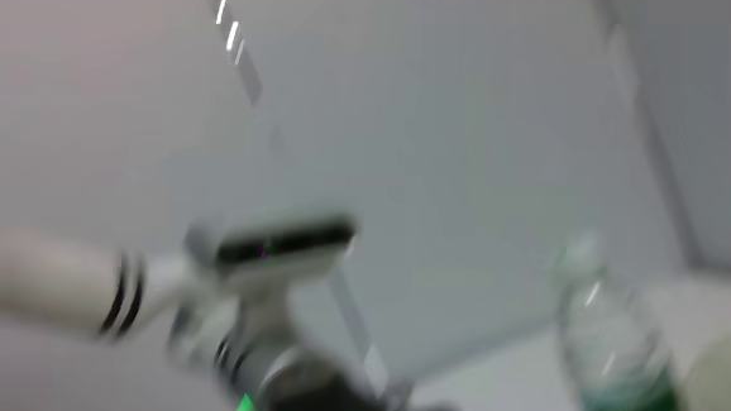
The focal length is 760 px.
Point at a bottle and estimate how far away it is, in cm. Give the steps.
Pixel: (616, 359)
Edges: (574, 385), (666, 348)
Size in the image = √((666 - 574)² + (385 - 348)²) = 99 px
Real size ≈ 5.7 cm
Distance = focal length · real size / size in the image = 760 · 5.7 / 99 = 43.8 cm
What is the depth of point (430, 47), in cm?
84.8
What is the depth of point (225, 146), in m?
0.814
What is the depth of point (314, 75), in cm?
82.6
